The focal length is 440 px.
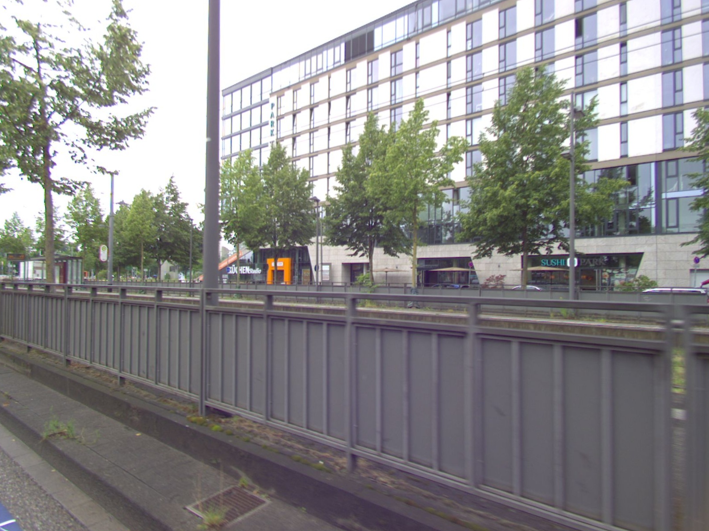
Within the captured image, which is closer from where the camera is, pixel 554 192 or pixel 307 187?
pixel 554 192

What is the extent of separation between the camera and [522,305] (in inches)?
554

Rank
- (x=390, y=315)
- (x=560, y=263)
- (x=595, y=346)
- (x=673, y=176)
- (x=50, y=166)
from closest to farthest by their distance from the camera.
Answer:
1. (x=50, y=166)
2. (x=595, y=346)
3. (x=390, y=315)
4. (x=673, y=176)
5. (x=560, y=263)

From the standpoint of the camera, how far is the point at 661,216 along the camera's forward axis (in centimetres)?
3271

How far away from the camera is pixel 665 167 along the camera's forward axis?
32676mm

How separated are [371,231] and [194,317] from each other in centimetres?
1827

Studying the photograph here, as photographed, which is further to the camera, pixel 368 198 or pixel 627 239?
pixel 627 239

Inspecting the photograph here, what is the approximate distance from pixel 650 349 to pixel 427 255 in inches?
1359

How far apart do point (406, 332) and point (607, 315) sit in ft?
18.8

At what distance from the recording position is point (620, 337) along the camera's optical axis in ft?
32.4

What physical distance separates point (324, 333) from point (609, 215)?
20.7m

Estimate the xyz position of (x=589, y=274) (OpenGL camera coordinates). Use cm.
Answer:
(2055, -80, -4069)

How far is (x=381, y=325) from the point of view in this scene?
43.2 ft

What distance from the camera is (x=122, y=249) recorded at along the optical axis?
173 feet

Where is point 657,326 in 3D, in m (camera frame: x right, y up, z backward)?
(6.34, -1.26, -9.84)

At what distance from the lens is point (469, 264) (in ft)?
122

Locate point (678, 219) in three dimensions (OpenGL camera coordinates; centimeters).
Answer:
(2207, 307, -3211)

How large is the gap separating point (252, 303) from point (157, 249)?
3832 centimetres

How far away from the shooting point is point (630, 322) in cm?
1211

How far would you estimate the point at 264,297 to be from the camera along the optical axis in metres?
21.3

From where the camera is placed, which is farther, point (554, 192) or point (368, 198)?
point (368, 198)

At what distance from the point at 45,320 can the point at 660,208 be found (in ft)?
123

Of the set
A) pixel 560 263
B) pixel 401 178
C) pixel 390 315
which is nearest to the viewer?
pixel 390 315
